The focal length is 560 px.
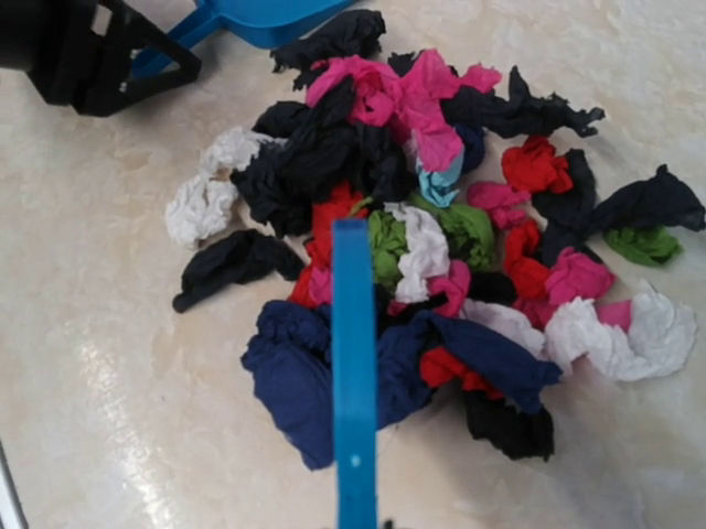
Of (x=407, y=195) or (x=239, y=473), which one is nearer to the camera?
(x=239, y=473)

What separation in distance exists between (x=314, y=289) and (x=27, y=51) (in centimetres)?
21.1

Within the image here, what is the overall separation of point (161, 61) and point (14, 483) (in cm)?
28.8

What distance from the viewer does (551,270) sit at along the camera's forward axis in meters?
0.27

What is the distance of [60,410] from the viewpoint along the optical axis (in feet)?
0.94

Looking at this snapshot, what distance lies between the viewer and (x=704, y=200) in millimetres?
309

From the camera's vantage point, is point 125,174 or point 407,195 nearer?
point 407,195

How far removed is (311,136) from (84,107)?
0.458 feet

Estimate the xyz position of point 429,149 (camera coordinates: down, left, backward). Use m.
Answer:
(-0.056, -0.040, -0.271)

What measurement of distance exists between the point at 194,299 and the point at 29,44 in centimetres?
17.3

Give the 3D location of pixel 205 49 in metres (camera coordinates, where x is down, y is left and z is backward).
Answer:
(-0.158, 0.104, -0.391)

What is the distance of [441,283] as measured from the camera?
0.25 m

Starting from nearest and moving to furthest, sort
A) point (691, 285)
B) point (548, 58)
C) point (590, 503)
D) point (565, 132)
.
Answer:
point (590, 503) → point (691, 285) → point (565, 132) → point (548, 58)

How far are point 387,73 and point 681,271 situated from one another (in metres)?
0.20

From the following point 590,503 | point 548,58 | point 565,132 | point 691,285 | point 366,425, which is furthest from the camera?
point 548,58

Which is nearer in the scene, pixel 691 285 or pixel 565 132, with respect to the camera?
pixel 691 285

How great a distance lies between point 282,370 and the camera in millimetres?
262

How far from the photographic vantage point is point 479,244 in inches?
10.99

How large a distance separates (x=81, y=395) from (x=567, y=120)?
1.006ft

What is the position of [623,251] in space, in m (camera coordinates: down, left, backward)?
(-0.007, -0.153, -0.293)

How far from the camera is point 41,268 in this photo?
32.4 cm

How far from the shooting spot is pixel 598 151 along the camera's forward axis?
32.9cm

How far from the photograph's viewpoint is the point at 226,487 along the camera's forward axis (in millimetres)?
264
